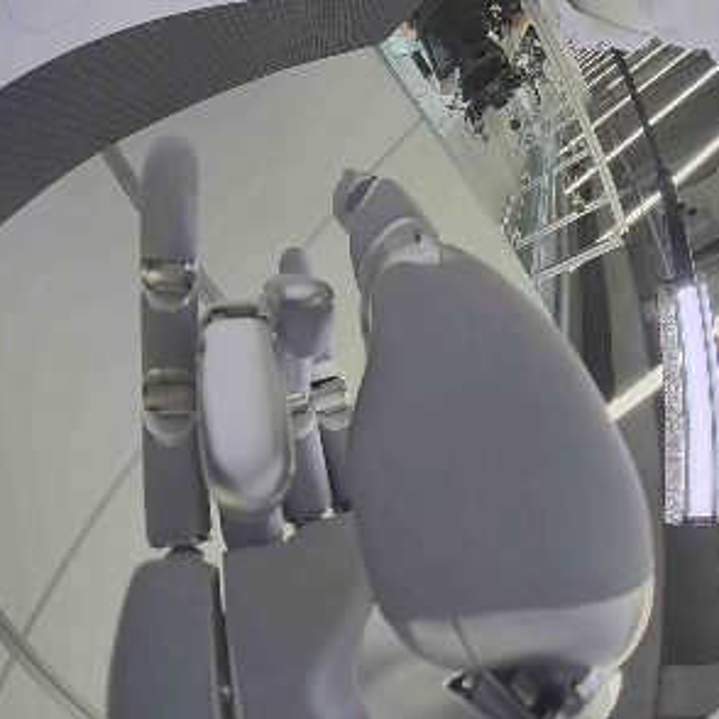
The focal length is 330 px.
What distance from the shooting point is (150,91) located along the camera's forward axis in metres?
0.253

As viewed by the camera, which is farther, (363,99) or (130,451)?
(363,99)

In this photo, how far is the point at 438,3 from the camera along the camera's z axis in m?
1.444

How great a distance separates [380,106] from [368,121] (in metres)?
0.087

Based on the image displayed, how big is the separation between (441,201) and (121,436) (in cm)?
145.0

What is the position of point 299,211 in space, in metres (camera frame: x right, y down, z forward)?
(-0.239, -0.456, 1.229)

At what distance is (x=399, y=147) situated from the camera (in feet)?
4.226

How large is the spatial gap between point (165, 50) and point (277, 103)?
113.6cm

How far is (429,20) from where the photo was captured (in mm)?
1538

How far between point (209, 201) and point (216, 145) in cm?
19.0

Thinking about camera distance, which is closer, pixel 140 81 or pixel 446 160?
pixel 140 81

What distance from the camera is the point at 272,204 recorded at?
1202 mm

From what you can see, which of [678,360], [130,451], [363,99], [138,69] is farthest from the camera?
[363,99]

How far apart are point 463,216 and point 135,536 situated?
5.434ft

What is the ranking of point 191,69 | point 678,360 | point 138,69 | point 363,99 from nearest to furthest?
point 138,69
point 191,69
point 678,360
point 363,99

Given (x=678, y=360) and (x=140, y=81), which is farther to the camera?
(x=678, y=360)

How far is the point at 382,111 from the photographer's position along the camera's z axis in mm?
1267

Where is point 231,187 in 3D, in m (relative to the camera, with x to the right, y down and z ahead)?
(-0.505, -0.518, 1.157)

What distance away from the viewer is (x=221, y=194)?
1148 mm

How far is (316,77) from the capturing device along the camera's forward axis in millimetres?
1193

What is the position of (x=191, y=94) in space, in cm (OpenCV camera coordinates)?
(-20.8, -24.7, 31.9)

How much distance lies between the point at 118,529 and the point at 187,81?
46.74 inches

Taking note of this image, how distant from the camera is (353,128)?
1.246 m
